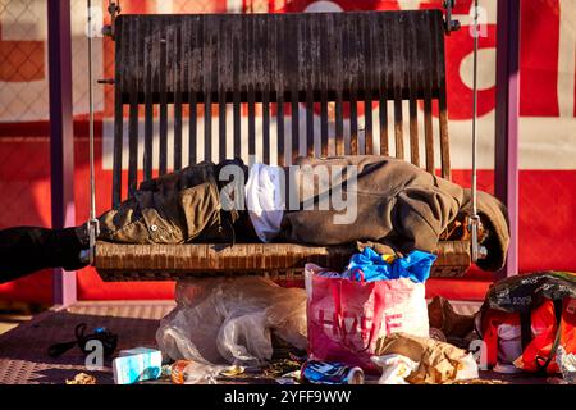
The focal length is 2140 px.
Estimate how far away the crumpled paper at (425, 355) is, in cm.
743.8
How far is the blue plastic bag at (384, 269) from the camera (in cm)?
771.3
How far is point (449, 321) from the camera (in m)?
8.877
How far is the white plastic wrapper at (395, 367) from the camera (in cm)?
731.6
